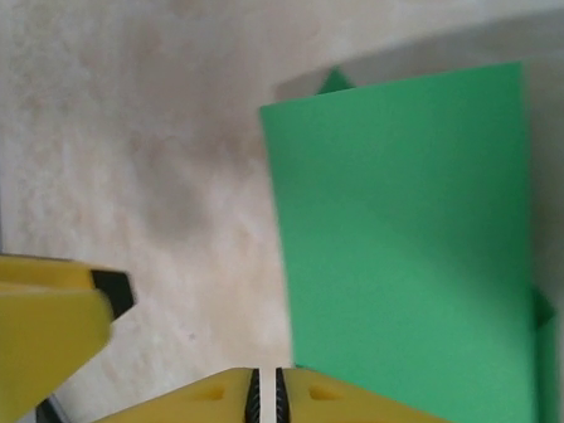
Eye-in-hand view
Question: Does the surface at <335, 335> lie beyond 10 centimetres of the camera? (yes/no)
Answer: yes

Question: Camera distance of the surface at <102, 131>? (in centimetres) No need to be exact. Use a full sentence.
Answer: Along the camera's viewing axis, the surface at <102, 131> is 31 centimetres out.

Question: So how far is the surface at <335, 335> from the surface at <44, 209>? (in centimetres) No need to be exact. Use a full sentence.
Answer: In the real scene, the surface at <335, 335> and the surface at <44, 209> are separated by 35 centimetres, point to point.

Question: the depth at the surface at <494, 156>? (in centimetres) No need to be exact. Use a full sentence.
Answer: In this image, the depth of the surface at <494, 156> is roughly 11 centimetres.

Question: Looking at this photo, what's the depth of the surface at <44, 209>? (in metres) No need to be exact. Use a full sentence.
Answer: In this image, the depth of the surface at <44, 209> is roughly 0.43 metres.

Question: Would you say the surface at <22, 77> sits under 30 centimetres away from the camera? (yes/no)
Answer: no

